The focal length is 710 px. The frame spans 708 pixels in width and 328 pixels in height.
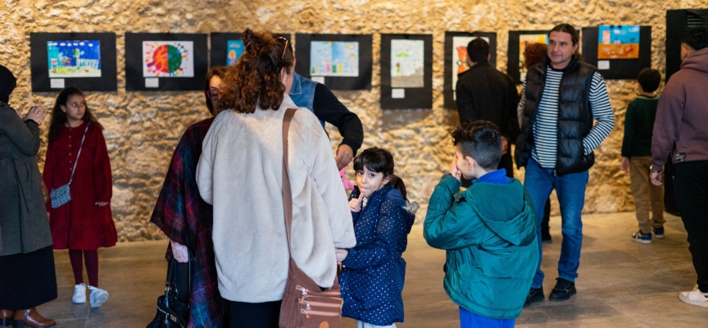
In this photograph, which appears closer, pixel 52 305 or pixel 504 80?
pixel 52 305

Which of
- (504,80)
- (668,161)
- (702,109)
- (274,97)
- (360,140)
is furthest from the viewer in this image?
(668,161)

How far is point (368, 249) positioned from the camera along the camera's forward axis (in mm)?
3316

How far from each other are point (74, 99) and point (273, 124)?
118 inches

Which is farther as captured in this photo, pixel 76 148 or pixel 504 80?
pixel 504 80

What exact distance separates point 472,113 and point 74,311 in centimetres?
364

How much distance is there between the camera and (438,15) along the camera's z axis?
7402mm

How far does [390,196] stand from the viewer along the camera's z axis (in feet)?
11.2

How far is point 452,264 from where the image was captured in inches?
134

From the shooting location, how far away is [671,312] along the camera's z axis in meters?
4.74

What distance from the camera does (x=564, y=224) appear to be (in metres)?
4.89

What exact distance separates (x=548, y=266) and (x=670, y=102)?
1778mm

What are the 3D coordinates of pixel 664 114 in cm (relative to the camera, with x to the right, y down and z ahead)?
(210, -34, 480)

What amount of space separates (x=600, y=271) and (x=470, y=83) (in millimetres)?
1955

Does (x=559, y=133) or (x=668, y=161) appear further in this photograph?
(x=668, y=161)

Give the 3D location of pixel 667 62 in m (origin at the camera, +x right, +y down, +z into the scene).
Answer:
(3.46, -1.12, 7.83)

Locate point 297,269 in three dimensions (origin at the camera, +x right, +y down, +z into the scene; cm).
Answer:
(-20, 37, 251)

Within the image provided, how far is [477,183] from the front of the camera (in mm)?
3271

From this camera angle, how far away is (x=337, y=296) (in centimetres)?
259

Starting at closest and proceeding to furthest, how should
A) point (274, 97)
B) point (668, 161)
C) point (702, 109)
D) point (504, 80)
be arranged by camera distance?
point (274, 97) < point (702, 109) < point (504, 80) < point (668, 161)

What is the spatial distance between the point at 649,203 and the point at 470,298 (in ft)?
14.7

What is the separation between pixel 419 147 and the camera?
755cm

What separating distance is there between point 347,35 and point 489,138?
13.6 feet
